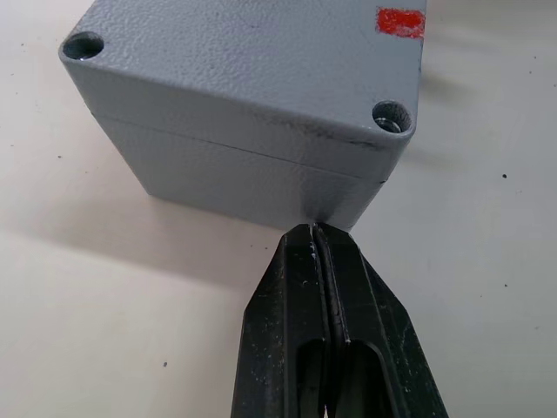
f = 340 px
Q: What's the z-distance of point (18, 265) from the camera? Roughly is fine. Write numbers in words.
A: one hundred eight millimetres
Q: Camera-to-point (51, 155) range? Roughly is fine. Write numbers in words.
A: one hundred twenty-six millimetres
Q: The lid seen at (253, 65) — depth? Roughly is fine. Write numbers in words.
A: sixty-eight millimetres
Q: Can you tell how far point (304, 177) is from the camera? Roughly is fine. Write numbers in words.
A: eighty-one millimetres
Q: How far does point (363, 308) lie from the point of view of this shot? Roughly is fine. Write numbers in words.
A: sixty-two millimetres
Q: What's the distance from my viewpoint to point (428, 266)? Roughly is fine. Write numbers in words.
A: one hundred fifteen millimetres
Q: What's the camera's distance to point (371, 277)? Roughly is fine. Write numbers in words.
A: seventy-two millimetres
